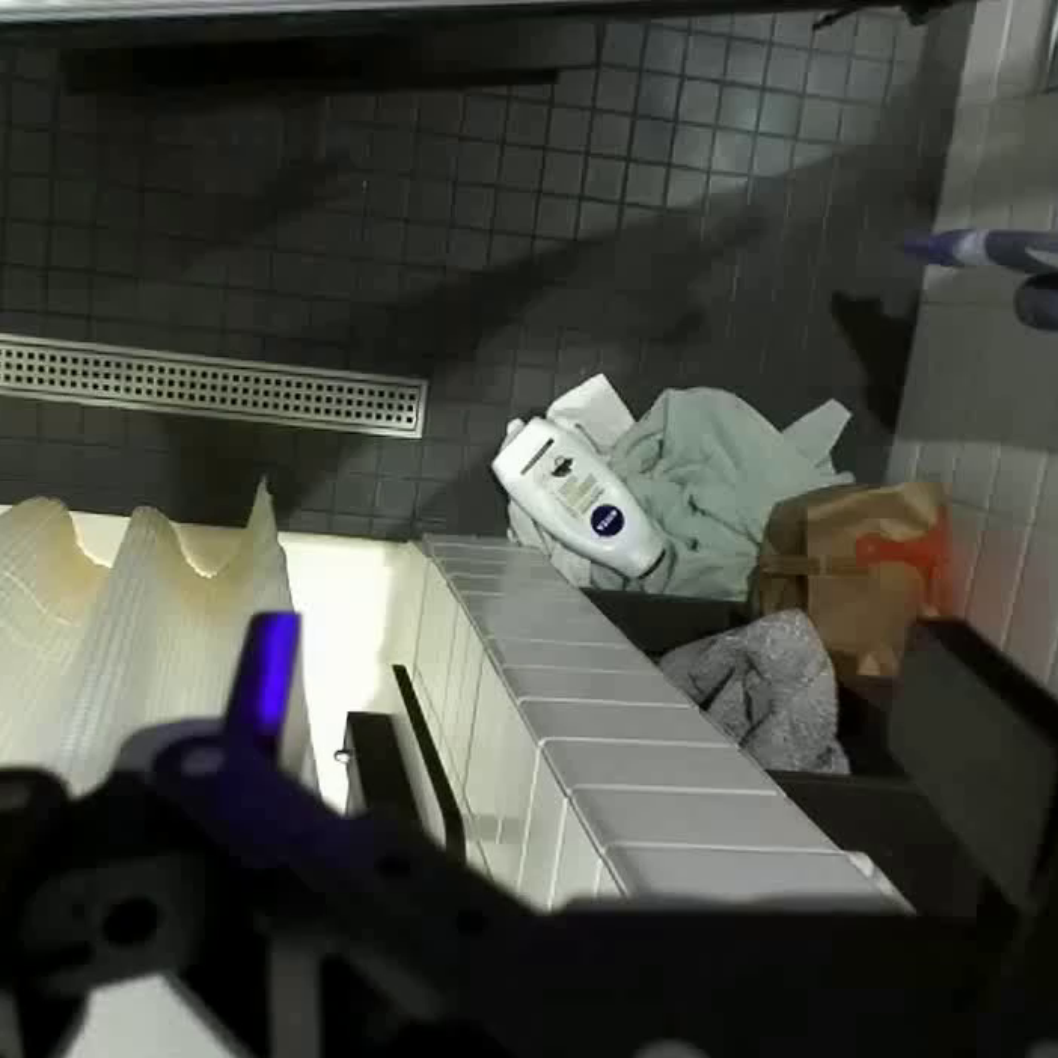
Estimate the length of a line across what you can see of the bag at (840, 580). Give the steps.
Actual span: about 23.5 cm
Opposite edges: (752, 583), (946, 577)
Apparent span = sqrt((946 - 752)^2 + (583 - 577)^2) = 194 px
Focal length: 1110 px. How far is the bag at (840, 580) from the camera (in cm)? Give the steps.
Depth = focal length * actual span / apparent span = 1110 * 23.5 / 194 = 134.5 cm
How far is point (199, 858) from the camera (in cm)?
10.6
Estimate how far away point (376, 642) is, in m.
1.620
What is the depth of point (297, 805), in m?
0.109
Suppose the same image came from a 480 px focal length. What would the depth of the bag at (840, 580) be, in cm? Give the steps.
Depth = focal length * actual span / apparent span = 480 * 23.5 / 194 = 58.1 cm
